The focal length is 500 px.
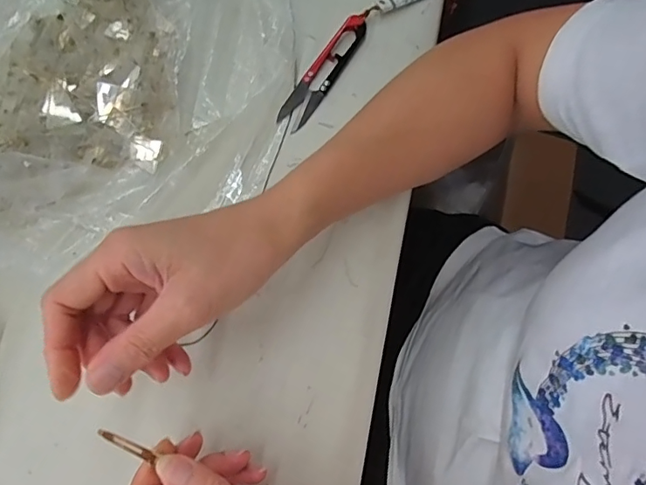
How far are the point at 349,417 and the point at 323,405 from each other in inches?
0.73

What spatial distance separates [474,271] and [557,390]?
19.0cm

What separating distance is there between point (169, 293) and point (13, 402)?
0.173 meters

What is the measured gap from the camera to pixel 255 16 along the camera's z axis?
14.71 inches

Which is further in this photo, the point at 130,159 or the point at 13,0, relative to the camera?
the point at 13,0

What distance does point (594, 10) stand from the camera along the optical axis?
293mm

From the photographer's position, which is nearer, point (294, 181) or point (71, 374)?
point (71, 374)

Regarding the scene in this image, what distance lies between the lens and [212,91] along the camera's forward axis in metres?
0.373

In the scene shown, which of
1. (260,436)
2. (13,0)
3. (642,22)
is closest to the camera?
(642,22)

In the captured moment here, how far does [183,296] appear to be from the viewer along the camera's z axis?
0.237 m

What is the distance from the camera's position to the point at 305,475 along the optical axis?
0.314 meters

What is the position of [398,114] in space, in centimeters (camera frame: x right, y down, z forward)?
(4.5, -7.8, 30.8)

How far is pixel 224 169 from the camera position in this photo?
0.360 meters

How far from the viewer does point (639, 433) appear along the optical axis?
0.796 ft

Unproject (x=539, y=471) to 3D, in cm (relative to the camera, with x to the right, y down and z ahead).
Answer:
(12.7, 13.4, 30.0)

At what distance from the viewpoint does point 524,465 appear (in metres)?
0.314

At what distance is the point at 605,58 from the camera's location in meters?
0.278

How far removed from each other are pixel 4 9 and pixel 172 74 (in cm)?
15.9

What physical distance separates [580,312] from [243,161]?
9.37 inches

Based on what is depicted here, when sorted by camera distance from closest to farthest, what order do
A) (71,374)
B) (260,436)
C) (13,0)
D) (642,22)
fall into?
(71,374) → (642,22) → (260,436) → (13,0)

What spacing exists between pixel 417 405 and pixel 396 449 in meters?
0.057

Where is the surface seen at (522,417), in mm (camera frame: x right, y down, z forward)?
(127, 112, 328)

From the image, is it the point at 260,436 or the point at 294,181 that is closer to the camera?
the point at 294,181
